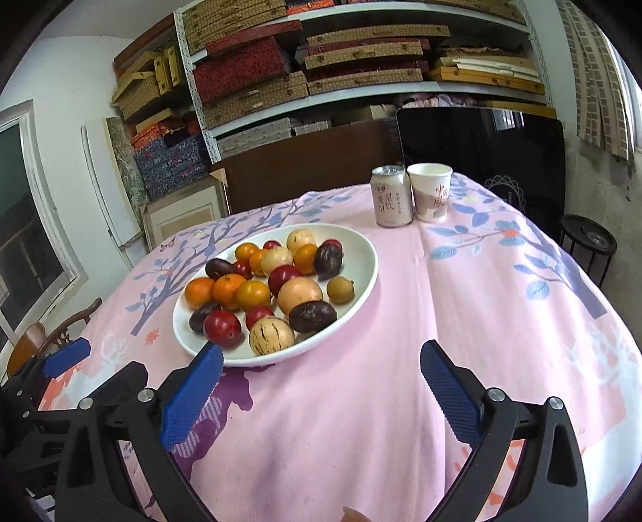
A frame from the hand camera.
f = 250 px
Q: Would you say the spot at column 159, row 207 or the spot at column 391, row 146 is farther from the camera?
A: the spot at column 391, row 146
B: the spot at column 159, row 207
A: B: the spot at column 159, row 207
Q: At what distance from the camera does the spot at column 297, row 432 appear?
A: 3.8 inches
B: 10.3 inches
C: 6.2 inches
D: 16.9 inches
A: C: 6.2 inches
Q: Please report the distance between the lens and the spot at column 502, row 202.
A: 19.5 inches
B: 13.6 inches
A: B: 13.6 inches
